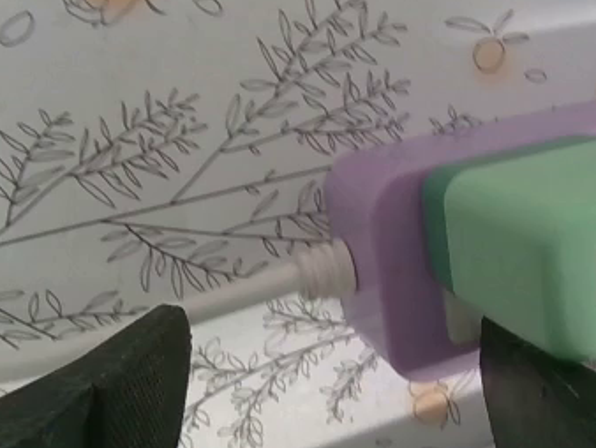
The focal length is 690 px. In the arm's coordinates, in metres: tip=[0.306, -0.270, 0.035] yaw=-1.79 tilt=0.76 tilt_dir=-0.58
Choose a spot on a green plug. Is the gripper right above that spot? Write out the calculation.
Green plug: pixel (589, 270)
Where the gripper would land: (316, 308)
Error right in the image: about 0.023 m
Error up in the image: about 0.021 m
Image right, in the arm's axes = (cos(yaw), sin(yaw)) = (cos(-1.79), sin(-1.79)) = (-0.217, -0.976)
Image up, in the arm's axes = (-sin(yaw), cos(yaw)) = (0.976, -0.217)
Move = error right * image right + error up * image up = 0.023 * (-0.217, -0.976) + 0.021 * (0.976, -0.217) = (0.016, -0.027) m
Target = tip + move = (0.306, -0.270) + (0.016, -0.027) = (0.322, -0.297) m
Distance to move = sqrt(0.016^2 + (-0.027)^2) = 0.031 m
Lined up (within 0.02 m)? 0.031 >= 0.02, so no
